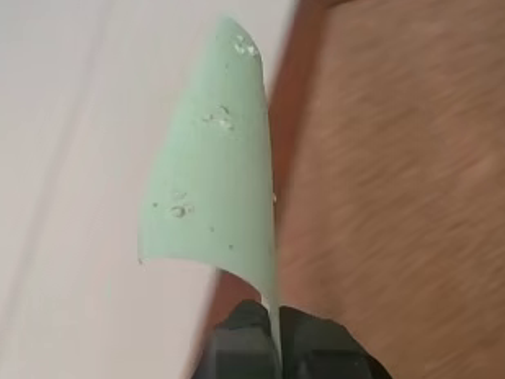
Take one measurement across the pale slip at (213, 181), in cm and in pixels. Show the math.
Physical span ≈ 2.2 cm
Opposite edges: (148, 184), (272, 179)
Apparent span = √((272 − 148)² + (184 − 179)²) = 124 px
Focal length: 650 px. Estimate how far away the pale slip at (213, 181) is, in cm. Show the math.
Depth = focal length × physical span ÷ apparent span = 650 × 2.2 ÷ 124 = 11.5 cm
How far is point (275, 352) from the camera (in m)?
0.079
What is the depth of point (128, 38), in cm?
34.5
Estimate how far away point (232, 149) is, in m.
0.112
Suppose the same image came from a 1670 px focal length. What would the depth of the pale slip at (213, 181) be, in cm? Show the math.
Depth = focal length × physical span ÷ apparent span = 1670 × 2.2 ÷ 124 = 29.6 cm
